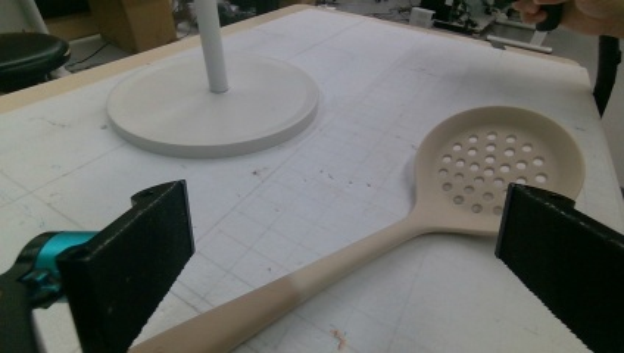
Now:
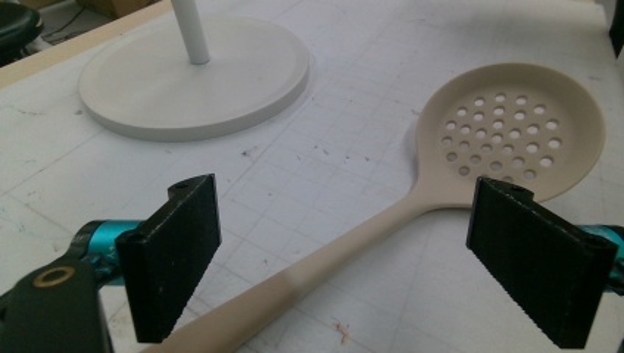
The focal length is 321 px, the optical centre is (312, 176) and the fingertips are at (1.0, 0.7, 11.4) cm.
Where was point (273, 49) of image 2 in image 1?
[286, 84]
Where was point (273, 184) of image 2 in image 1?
[280, 201]
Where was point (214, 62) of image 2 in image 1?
[231, 92]
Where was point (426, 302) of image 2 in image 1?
[420, 316]
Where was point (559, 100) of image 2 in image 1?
[545, 141]
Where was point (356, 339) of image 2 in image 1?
[353, 346]
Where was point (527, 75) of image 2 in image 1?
[516, 118]
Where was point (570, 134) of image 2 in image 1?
[554, 171]
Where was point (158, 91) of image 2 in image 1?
[178, 113]
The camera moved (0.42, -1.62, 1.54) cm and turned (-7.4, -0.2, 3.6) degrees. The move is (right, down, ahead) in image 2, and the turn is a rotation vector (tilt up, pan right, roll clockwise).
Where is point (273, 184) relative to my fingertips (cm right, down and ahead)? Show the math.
Match in image 1: (280, 201)
Lens distortion: small
Corrected for the turn = (280, 201) rotated by (7.4, 0.2, -3.6) degrees = (282, 161)
Disparity in y = 161 − 184 = -23 px
Pixels from centre = 161 − 176 = -15 px
Depth = (focal length × move down − pixels from centre × move ahead) / disparity = (321 × (-1.62) − (-15) × 1.54) / (-23) = (-520.02 − (-23.1)) / (-23) = -496.92 / (-23) = 21.6 cm
Right of the camera = (x − centre x) × depth / focal length = (273 − 312) × 21.6 / 321 = -2.6 cm
Down from the camera = (y − centre y) × depth / focal length = (184 − 176) × 21.6 / 321 = 0.5 cm
Offset = (right, down, depth) − fingertips = (-2.6, 0.5, 21.6) − (1.0, 0.7, 11.4) = (-3.6, -0.2, 10.2) cm
Is that point where the fingertips would close? no
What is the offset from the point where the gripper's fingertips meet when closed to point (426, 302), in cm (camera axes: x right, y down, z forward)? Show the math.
Match in image 1: (420, 316)
Lens distortion: small
Corrected for the turn = (420, 316) rotated by (7.4, 0.2, -3.6) degrees = (423, 263)
Disparity in y = 263 − 302 = -39 px
Pixels from centre = 263 − 176 = 87 px
Depth = (focal length × move down − pixels from centre × move ahead) / disparity = (321 × (-1.62) − 87 × 1.54) / (-39) = (-520.02 − 133.98) / (-39) = -654 / (-39) = 16.8 cm
Right of the camera = (x − centre x) × depth / focal length = (426 − 312) × 16.8 / 321 = 6.0 cm
Down from the camera = (y − centre y) × depth / focal length = (302 − 176) × 16.8 / 321 = 6.6 cm
Offset = (right, down, depth) − fingertips = (6.0, 6.6, 16.8) − (1.0, 0.7, 11.4) = (5.0, 5.9, 5.4) cm
Is that point where the fingertips would close? no
